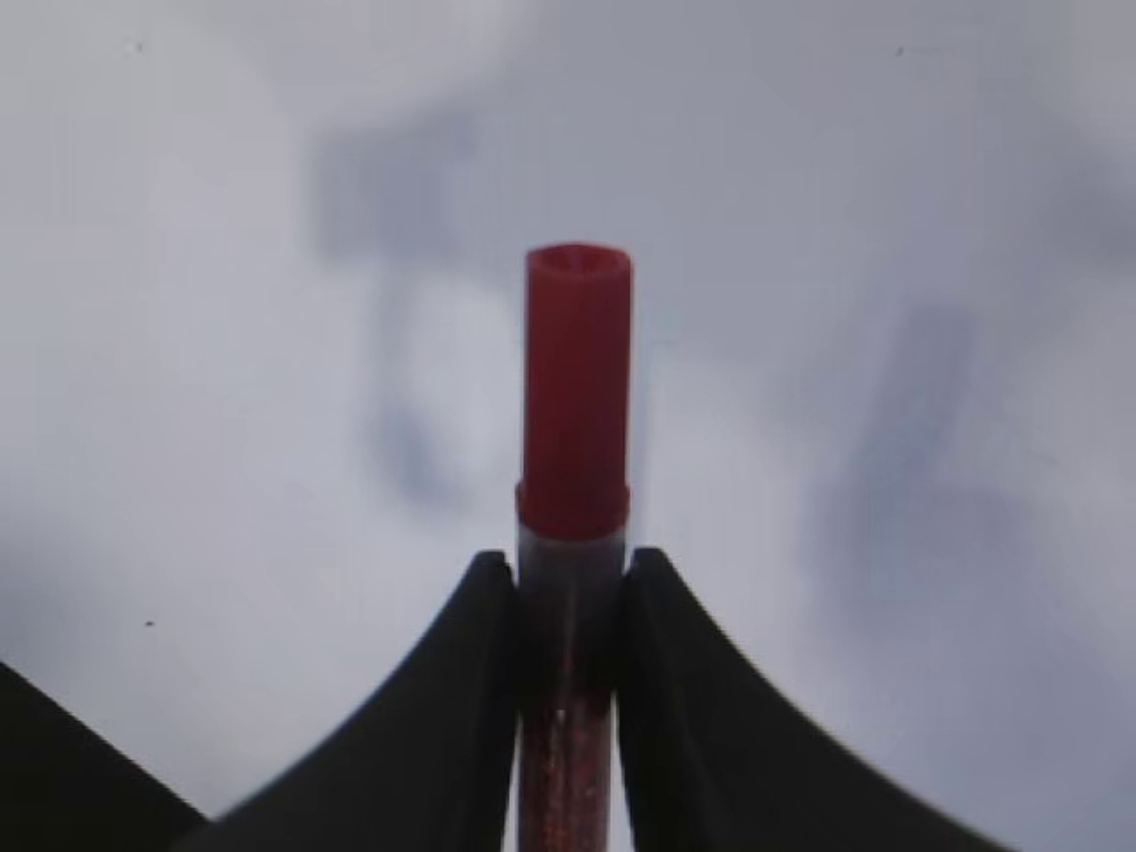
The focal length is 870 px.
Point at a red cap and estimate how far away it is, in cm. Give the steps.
Location: (574, 497)
Edges: (572, 540), (577, 244)
Size in pixels = √((577 - 572)² + (540 - 244)²) = 296 px
Actual size ≈ 3.6 cm
Depth = focal length × actual size / size in pixels = 870 × 3.6 / 296 = 10.6 cm
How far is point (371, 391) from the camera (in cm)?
19.7
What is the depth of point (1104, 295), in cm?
18.9
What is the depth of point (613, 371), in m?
0.10
